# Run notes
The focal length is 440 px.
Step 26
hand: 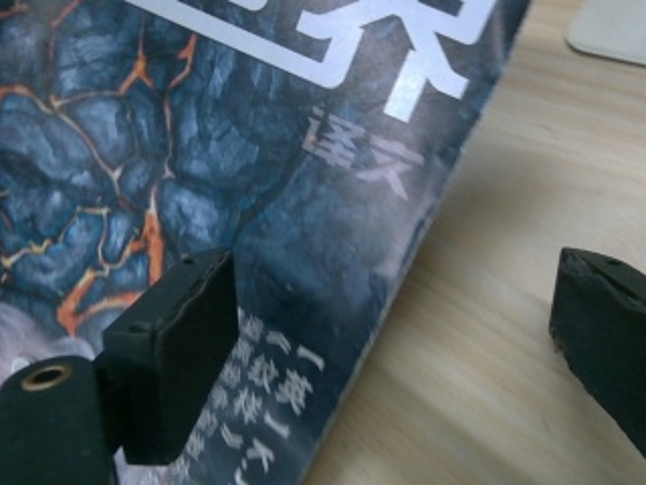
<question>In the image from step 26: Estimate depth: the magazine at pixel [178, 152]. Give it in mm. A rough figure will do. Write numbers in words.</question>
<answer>one hundred twenty-two millimetres</answer>
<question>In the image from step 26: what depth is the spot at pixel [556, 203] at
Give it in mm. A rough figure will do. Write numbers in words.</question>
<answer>one hundred thirteen millimetres</answer>
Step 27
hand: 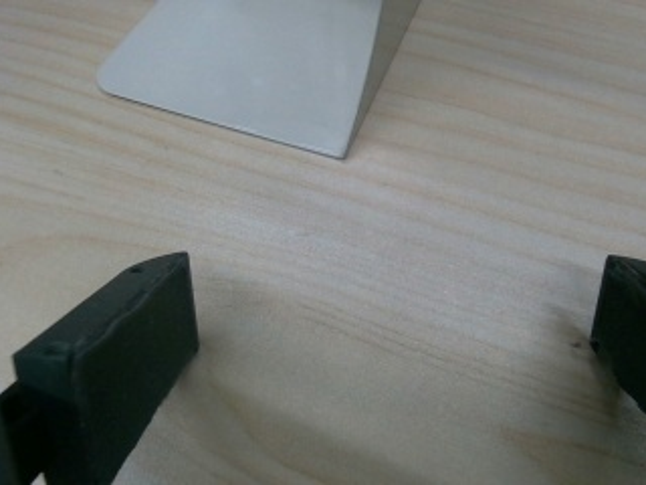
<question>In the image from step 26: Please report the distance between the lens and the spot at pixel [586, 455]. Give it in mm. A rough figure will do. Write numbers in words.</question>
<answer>eighty-six millimetres</answer>
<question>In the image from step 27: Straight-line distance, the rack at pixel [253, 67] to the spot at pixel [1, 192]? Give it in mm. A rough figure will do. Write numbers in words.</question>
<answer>seventy-nine millimetres</answer>
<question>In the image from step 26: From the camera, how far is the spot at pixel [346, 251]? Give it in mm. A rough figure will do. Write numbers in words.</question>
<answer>one hundred four millimetres</answer>
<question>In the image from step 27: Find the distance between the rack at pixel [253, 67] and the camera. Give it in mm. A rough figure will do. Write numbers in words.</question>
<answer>one hundred forty millimetres</answer>
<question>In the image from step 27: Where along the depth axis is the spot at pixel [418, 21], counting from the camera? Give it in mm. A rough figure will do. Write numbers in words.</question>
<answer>one hundred forty-nine millimetres</answer>
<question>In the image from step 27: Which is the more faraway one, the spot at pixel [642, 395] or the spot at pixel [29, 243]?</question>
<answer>the spot at pixel [29, 243]</answer>
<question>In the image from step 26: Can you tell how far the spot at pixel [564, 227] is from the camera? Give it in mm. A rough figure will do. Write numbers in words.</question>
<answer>one hundred nine millimetres</answer>
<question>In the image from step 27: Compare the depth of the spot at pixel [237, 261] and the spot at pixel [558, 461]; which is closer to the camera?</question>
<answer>the spot at pixel [558, 461]</answer>
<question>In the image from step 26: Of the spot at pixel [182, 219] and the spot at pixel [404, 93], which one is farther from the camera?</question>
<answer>the spot at pixel [182, 219]</answer>
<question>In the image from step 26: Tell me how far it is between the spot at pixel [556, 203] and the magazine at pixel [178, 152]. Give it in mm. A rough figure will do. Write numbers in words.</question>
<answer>one hundred three millimetres</answer>
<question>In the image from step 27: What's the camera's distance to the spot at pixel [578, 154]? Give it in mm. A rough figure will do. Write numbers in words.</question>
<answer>one hundred sixteen millimetres</answer>
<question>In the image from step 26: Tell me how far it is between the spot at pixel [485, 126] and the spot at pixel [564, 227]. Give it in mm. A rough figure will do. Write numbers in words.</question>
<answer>forty-two millimetres</answer>
